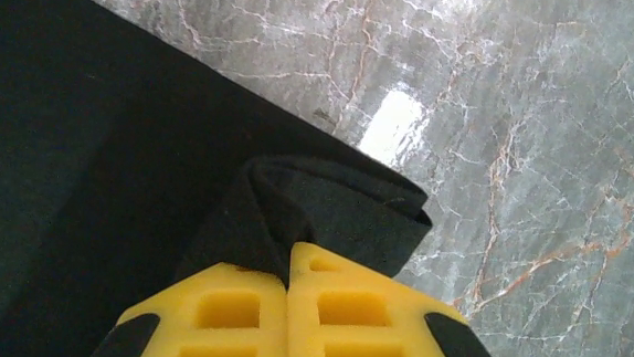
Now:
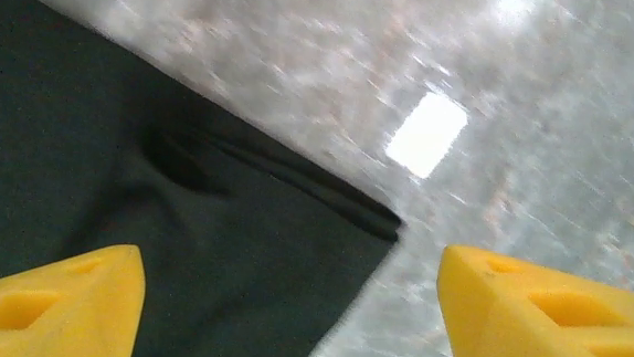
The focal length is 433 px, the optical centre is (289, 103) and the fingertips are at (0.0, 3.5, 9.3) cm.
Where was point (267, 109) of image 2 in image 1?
[251, 64]
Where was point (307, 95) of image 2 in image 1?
[294, 46]
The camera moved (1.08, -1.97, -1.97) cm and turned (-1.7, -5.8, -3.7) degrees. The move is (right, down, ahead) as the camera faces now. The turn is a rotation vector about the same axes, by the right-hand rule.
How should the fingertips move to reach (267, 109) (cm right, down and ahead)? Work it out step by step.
In image 1: (251, 64)
Lens distortion: small
With the camera's turn undone = (251, 64) rotated by (1.7, 5.8, 3.7) degrees = (298, 50)
Shift in y = 50 − 109 = -59 px
Pixels from centre = 50 − 103 = -53 px
Depth = (focal length × move down − pixels from centre × move ahead) / shift = (433 × (-1.97) − (-53) × (-1.97)) / (-59) = (-853.01 − 104.41) / (-59) = -957.42 / (-59) = 16.2 cm
Right of the camera = (x − centre x) × depth / focal length = (267 − 289) × 16.2 / 433 = -0.8 cm
Down from the camera = (y − centre y) × depth / focal length = (109 − 103) × 16.2 / 433 = 0.2 cm
Offset = (right, down, depth) − fingertips = (-0.8, 0.2, 16.2) − (0.0, 3.5, 9.3) = (-0.8, -3.3, 6.9) cm
Would closing now pinch that exact spot? no
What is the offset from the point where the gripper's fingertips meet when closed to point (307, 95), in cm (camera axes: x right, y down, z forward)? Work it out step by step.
In image 1: (294, 46)
Lens distortion: small
With the camera's turn undone = (294, 46) rotated by (1.7, 5.8, 3.7) degrees = (342, 34)
Shift in y = 34 − 95 = -61 px
Pixels from centre = 34 − 103 = -69 px
Depth = (focal length × move down − pixels from centre × move ahead) / shift = (433 × (-1.97) − (-69) × (-1.97)) / (-61) = (-853.01 − 135.93) / (-61) = -988.94 / (-61) = 16.2 cm
Right of the camera = (x − centre x) × depth / focal length = (307 − 289) × 16.2 / 433 = 0.7 cm
Down from the camera = (y − centre y) × depth / focal length = (95 − 103) × 16.2 / 433 = -0.3 cm
Offset = (right, down, depth) − fingertips = (0.7, -0.3, 16.2) − (0.0, 3.5, 9.3) = (0.7, -3.8, 6.9) cm
Would closing now pinch that exact spot? no
